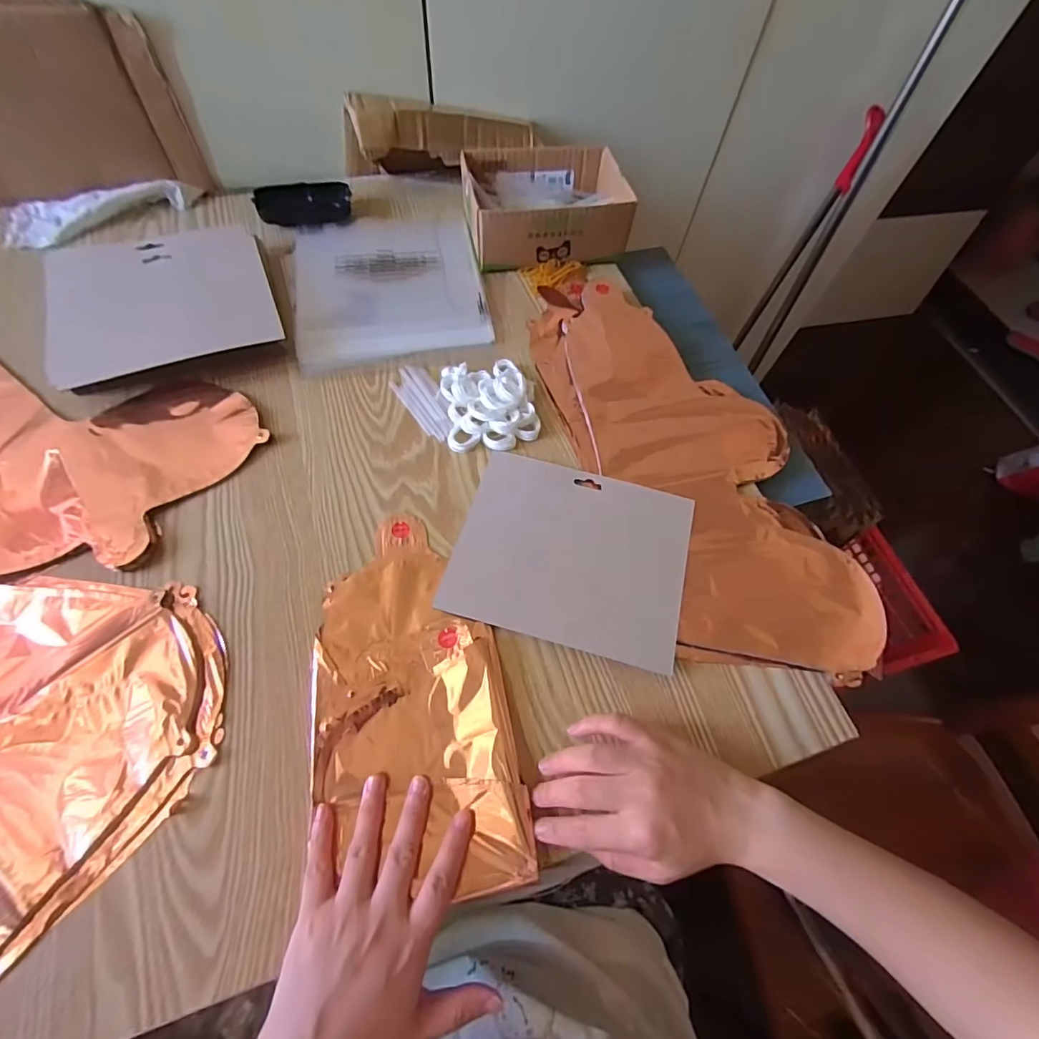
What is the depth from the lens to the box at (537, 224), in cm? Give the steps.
Edges: (464, 207), (637, 207)
Real span across the line of sight: about 20.6 cm
Apparent span = 637 - 464 = 173 px
Focal length: about 490 px
Depth = focal length * real span / apparent span = 490 * 20.6 / 173 = 58.3 cm
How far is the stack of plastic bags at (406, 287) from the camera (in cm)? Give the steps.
Edges: (294, 299), (486, 299)
Real span across the line of sight: about 22.2 cm
Apparent span = 486 - 294 = 192 px
Depth = focal length * real span / apparent span = 490 * 22.2 / 192 = 56.7 cm
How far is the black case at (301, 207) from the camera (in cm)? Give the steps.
Edges: (254, 207), (351, 202)
Real span across the line of sight: about 11.7 cm
Apparent span = sqrt((351 - 254)^2 + (207 - 202)^2) = 97 px
Depth = focal length * real span / apparent span = 490 * 11.7 / 97 = 59.1 cm
